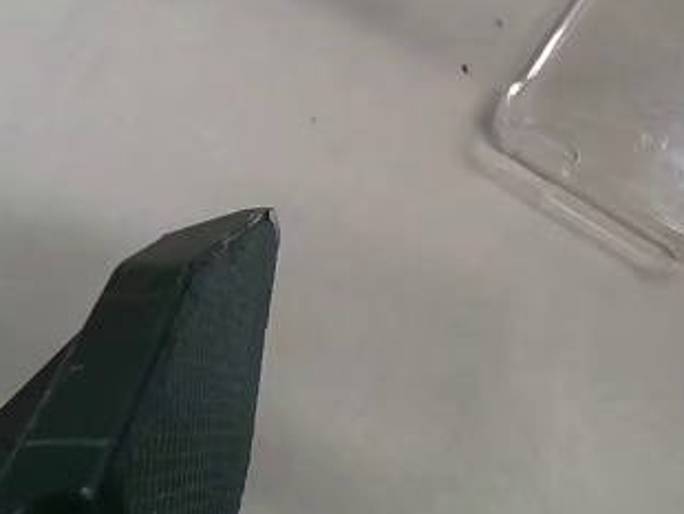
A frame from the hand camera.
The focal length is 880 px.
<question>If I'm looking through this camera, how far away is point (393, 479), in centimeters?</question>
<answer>16.5 centimeters.</answer>
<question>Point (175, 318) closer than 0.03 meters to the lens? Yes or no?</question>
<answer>No.</answer>
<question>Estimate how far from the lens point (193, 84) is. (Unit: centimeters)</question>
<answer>19.8 centimeters.</answer>
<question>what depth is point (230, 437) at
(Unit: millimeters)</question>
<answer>86 millimeters.</answer>
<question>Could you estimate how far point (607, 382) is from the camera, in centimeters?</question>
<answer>17.4 centimeters.</answer>
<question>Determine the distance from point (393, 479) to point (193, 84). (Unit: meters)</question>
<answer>0.096 meters.</answer>
